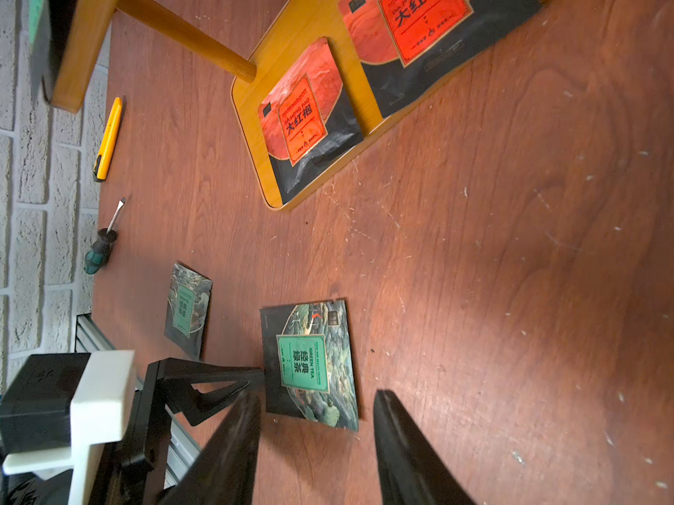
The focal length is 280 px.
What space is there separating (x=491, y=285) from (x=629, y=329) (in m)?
0.051

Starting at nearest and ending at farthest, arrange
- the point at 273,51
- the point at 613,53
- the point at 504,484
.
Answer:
the point at 613,53 → the point at 504,484 → the point at 273,51

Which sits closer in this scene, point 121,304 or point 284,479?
point 284,479

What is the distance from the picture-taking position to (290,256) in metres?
0.229

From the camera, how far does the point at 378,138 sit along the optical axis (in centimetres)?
18.7

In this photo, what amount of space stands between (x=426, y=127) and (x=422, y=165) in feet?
0.067

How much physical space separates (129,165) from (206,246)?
259 millimetres

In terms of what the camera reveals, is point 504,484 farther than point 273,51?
No

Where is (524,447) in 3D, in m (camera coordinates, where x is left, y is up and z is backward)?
(-0.091, -0.089, -0.147)

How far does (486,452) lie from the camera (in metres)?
0.155

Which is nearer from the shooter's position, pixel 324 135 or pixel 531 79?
pixel 531 79

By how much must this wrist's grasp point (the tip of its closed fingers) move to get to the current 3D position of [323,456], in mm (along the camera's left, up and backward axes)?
(5, -92, -116)

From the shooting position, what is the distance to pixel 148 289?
0.380m

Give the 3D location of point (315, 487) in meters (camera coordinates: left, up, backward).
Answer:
(0.017, -0.166, -0.217)

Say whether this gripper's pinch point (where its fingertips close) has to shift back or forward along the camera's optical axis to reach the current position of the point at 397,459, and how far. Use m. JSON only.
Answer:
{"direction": "back", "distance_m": 0.023}

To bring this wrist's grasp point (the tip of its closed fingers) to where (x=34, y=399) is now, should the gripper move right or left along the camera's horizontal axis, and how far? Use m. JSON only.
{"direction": "left", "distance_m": 0.135}

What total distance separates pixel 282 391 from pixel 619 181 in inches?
9.33

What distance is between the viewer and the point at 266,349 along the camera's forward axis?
244mm

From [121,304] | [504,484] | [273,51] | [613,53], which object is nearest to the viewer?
[613,53]

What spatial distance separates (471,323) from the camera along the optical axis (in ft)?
0.521

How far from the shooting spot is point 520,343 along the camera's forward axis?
14.8cm

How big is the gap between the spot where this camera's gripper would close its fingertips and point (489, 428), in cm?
11.0

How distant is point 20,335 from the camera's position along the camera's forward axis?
1.663ft

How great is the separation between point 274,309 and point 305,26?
0.207 metres

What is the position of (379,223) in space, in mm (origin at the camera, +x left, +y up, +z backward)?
(-27, 18, -187)

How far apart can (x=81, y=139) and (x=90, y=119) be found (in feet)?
0.137

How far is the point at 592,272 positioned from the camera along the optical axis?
13.3 cm
